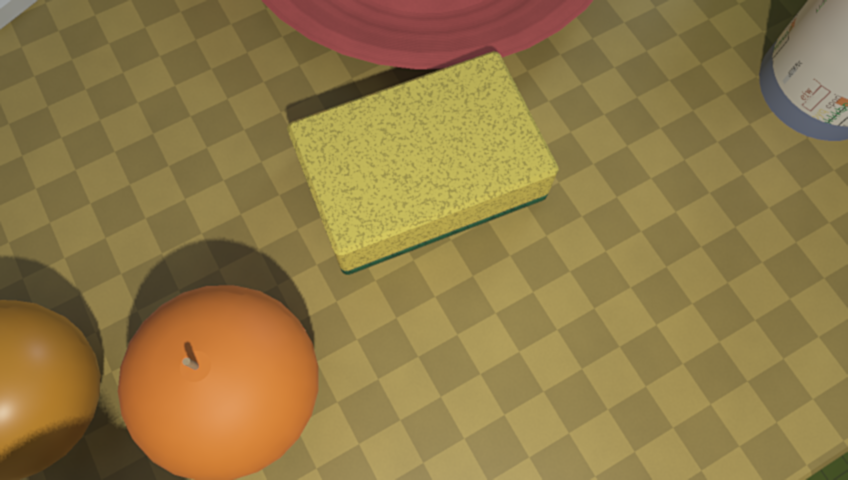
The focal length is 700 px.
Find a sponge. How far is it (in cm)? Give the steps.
Location: (422, 161)
Edges: (314, 200), (532, 117)
Span in pixels = sqrt((532 - 314)^2 + (200 - 117)^2) = 233 px
Physical span: about 10.5 cm
Distance = focal length * physical span / span in pixels = 700 * 10.5 / 233 = 31.5 cm
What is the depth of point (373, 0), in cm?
37.3
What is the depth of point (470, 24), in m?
0.362
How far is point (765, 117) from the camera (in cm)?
35.5
